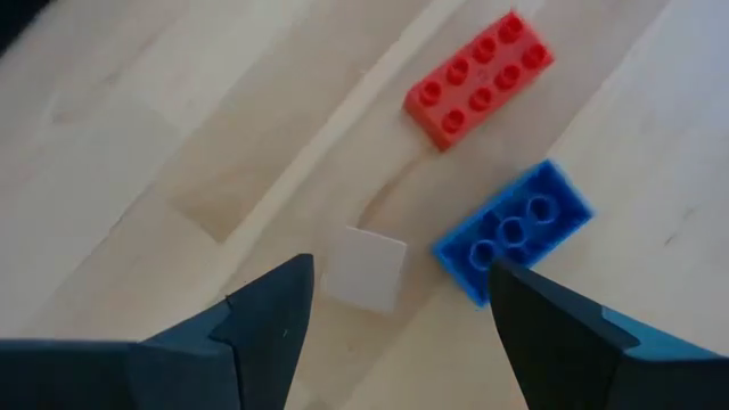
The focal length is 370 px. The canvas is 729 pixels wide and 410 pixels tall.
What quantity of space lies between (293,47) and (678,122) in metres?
0.196

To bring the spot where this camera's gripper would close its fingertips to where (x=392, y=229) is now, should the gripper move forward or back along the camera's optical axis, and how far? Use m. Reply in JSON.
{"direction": "forward", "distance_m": 0.068}

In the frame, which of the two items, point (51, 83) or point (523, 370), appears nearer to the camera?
point (523, 370)

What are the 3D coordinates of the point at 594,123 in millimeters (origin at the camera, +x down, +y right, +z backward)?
(-42, 113, -182)

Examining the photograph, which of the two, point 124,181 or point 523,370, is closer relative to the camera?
point 523,370

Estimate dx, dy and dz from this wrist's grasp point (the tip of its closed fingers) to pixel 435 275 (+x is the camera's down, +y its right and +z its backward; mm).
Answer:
(13, 22, -67)

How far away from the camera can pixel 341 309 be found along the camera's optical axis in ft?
0.573

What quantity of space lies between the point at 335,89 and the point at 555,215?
0.118m

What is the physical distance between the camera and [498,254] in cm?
16.1

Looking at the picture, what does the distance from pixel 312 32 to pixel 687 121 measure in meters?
0.193

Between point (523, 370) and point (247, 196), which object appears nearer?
point (523, 370)

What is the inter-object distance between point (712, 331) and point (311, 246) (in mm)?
199

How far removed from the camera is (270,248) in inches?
6.90

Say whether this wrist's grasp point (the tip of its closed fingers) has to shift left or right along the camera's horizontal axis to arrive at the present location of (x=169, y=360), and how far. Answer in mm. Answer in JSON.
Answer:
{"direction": "left", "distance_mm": 33}

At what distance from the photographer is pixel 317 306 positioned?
6.87 inches

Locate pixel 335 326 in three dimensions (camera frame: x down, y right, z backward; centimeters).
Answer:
(5.6, -1.5, -17.4)

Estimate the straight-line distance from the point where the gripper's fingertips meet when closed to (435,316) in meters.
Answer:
0.077

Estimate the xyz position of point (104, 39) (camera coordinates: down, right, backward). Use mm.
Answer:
(-83, -130, -179)

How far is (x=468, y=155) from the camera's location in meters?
0.180

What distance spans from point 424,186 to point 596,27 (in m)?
0.120

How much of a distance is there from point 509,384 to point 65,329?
8.33 inches

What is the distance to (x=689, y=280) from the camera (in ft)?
0.586

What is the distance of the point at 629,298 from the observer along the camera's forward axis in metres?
0.178

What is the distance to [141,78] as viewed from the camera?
17.8cm

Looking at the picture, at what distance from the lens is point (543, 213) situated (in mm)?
164
